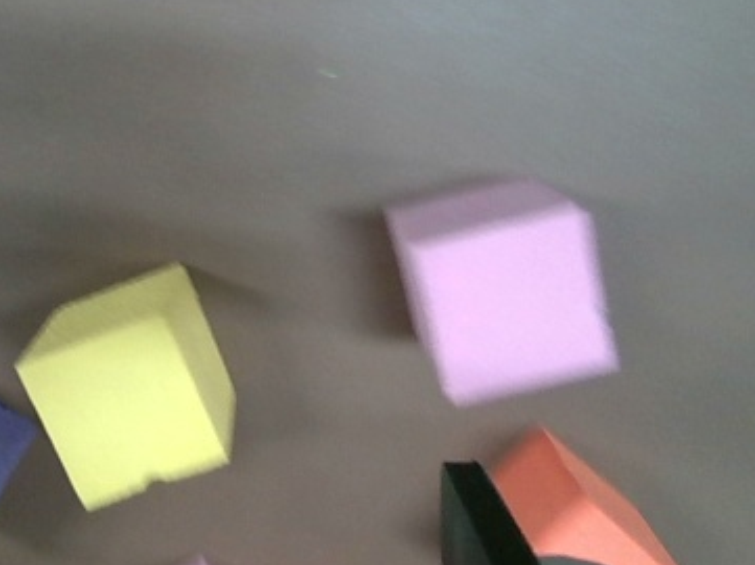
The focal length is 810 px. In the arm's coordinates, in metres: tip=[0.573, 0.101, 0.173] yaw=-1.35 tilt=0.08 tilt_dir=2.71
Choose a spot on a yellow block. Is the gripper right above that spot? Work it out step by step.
Yellow block: pixel (128, 386)
Spot straight below the gripper: (248, 245)
Offset right in the picture: about -0.041 m
Offset up in the picture: about -0.037 m
Picture right, in the arm's axes = (cos(yaw), sin(yaw)) = (cos(-1.35), sin(-1.35)) = (0.219, -0.976)
Picture up, in the arm's axes = (-sin(yaw), cos(yaw)) = (0.976, 0.219)
Move = offset right * picture right + offset up * picture up = -0.041 * (0.219, -0.976) + (-0.037) * (0.976, 0.219) = (-0.045, 0.032) m
Goal = tip + move = (0.573, 0.101) + (-0.045, 0.032) = (0.528, 0.133) m
Distance to move = sqrt((-0.045)^2 + 0.032^2) = 0.055 m
Lined up (within 0.02 m)? 0.055 >= 0.02, so no
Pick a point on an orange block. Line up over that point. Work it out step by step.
Orange block: pixel (588, 522)
Spot straight below the gripper: (248, 245)
Offset right in the picture: about 0.128 m
Offset up in the picture: about -0.093 m
Picture right, in the arm's axes = (cos(yaw), sin(yaw)) = (cos(-1.35), sin(-1.35)) = (0.219, -0.976)
Picture up, in the arm's axes = (-sin(yaw), cos(yaw)) = (0.976, 0.219)
Move = offset right * picture right + offset up * picture up = 0.128 * (0.219, -0.976) + (-0.093) * (0.976, 0.219) = (-0.063, -0.145) m
Goal = tip + move = (0.573, 0.101) + (-0.063, -0.145) = (0.510, -0.044) m
Distance to move = sqrt((-0.063)^2 + (-0.145)^2) = 0.158 m
Lined up before moving (within 0.02 m)? 0.158 >= 0.02, so no
